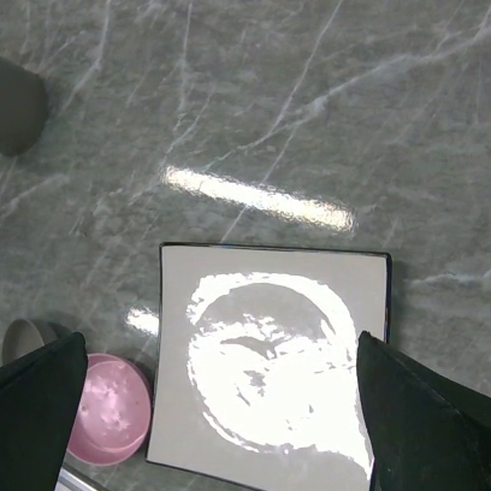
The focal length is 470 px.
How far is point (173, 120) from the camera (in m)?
0.48
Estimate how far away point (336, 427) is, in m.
0.39
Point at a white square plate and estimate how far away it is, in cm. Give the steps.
Location: (256, 400)
Opposite edges: (260, 489), (277, 249)
Size in the image = √((277 - 260)² + (489 - 249)²) = 241 px
Physical size ≈ 21.2 cm
Depth = focal length × physical size / size in the image = 470 × 21.2 / 241 = 41.3 cm
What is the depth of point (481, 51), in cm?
36.2
